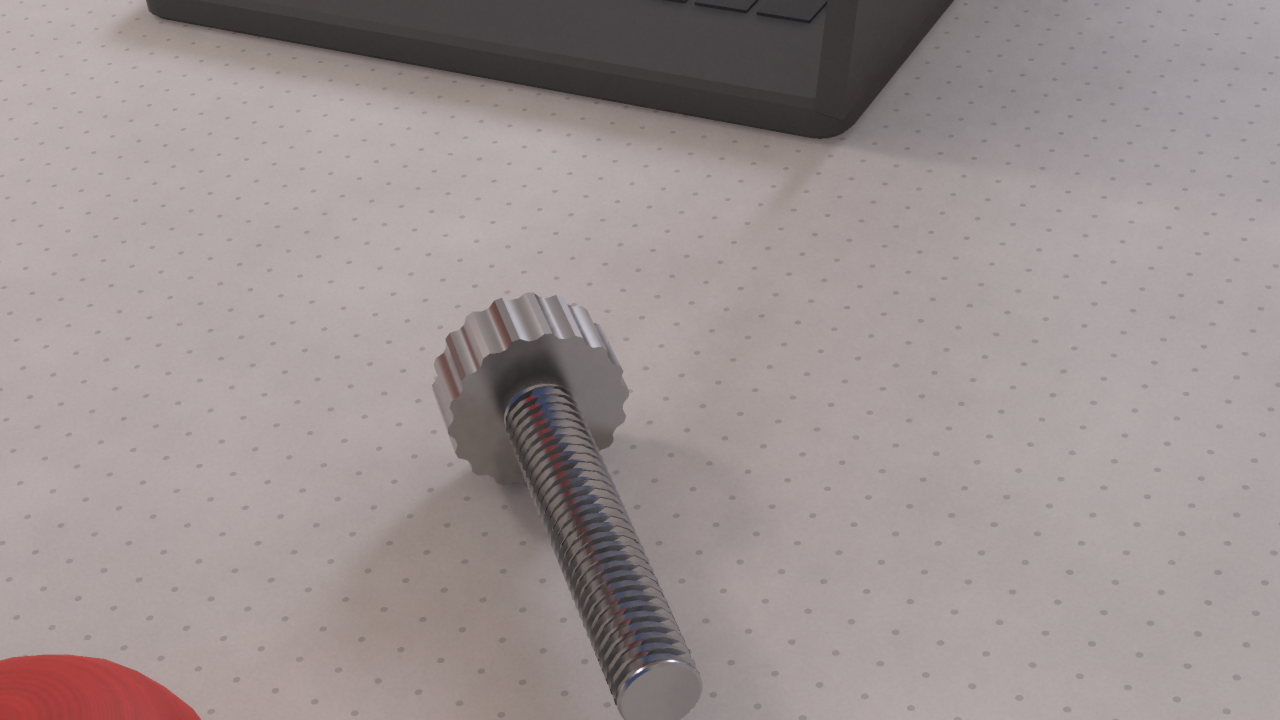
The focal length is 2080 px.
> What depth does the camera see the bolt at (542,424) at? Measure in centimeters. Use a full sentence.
From the lens, the bolt at (542,424) is about 41.2 centimeters away.
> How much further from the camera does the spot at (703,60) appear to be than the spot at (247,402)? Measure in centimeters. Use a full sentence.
Taking the spot at (247,402) as the reference, the spot at (703,60) is farther away by 8.4 centimeters.
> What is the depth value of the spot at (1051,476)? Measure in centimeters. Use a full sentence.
The depth at the spot at (1051,476) is 42.7 centimeters.
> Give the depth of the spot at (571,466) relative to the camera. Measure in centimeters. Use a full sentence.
The spot at (571,466) appears at a camera distance of 40.2 centimeters.
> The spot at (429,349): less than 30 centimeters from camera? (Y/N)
N
